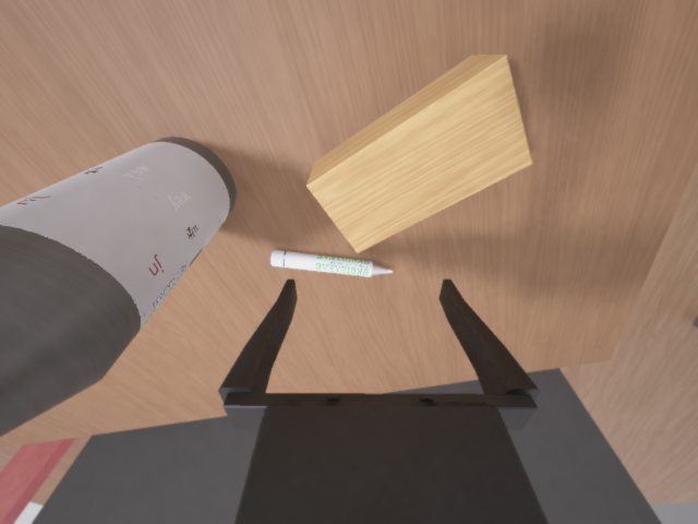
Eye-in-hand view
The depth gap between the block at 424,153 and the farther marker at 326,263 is 3.5 inches.
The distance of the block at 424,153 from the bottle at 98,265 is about 6.1 inches.
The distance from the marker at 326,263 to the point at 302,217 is 1.7 inches.
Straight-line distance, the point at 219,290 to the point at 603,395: 86.4 inches.
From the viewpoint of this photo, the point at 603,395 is 62.4 inches away.
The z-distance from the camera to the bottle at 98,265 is 4.0 inches.
